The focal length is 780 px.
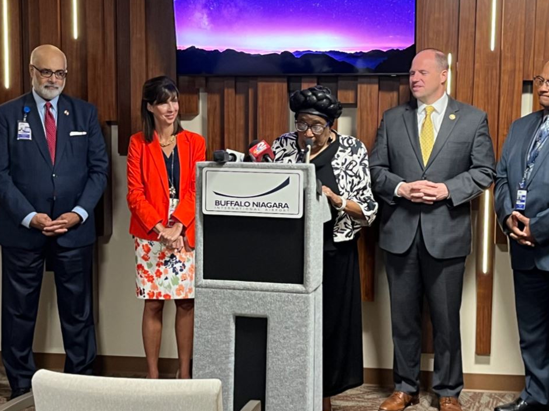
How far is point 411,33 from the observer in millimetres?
4474

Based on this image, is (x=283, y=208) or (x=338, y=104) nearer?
(x=283, y=208)

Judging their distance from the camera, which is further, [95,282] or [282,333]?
[95,282]

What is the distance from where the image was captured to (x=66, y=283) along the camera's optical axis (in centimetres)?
452

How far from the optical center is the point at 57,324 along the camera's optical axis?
16.6 ft

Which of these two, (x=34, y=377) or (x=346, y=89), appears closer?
(x=34, y=377)

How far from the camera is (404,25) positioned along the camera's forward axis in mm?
4468

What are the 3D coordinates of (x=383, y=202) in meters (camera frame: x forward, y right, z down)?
(4.52, 0.63, -0.02)

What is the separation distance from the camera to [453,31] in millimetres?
4565

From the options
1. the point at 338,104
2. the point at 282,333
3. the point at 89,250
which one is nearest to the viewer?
the point at 282,333

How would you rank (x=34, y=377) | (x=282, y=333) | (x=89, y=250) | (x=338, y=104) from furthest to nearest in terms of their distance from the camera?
(x=89, y=250) > (x=338, y=104) > (x=282, y=333) > (x=34, y=377)

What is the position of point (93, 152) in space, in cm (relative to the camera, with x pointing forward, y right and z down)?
(453, -106, -31)

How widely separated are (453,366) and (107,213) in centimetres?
226

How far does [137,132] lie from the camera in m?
4.47

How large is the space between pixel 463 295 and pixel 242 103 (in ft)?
5.85

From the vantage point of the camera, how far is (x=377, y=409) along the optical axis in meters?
4.47

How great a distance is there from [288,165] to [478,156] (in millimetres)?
1876

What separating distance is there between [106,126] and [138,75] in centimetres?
39

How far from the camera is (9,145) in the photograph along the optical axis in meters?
4.41

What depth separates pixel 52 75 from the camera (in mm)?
4405

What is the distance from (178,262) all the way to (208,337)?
1.55 metres

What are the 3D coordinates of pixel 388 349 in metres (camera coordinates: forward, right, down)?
(4.88, 0.71, 0.90)

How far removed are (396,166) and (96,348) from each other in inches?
84.3
